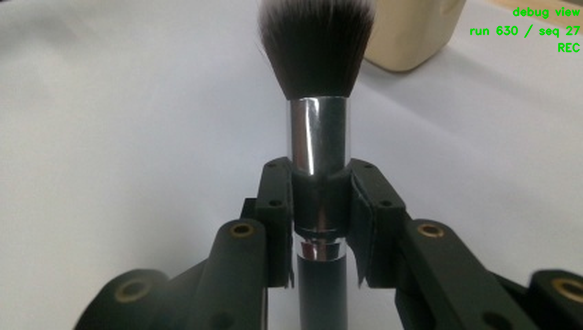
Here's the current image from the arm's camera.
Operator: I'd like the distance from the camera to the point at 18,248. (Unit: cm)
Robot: About 18.8 centimeters.
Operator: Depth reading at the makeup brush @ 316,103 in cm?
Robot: About 8.3 centimeters.
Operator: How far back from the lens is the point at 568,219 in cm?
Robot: About 17.4 centimeters.
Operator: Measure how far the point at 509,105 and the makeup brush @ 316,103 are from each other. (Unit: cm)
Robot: About 22.1 centimeters.
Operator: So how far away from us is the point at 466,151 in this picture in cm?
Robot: About 20.8 centimeters.
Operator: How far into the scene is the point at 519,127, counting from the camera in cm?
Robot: About 21.7 centimeters.
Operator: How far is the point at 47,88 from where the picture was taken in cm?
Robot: About 28.5 centimeters.
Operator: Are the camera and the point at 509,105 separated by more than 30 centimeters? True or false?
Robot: False.
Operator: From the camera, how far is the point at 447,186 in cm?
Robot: About 19.3 centimeters.
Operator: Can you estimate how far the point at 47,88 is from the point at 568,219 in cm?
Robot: About 42.6 centimeters.
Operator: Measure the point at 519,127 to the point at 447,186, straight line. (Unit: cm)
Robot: About 8.1 centimeters.
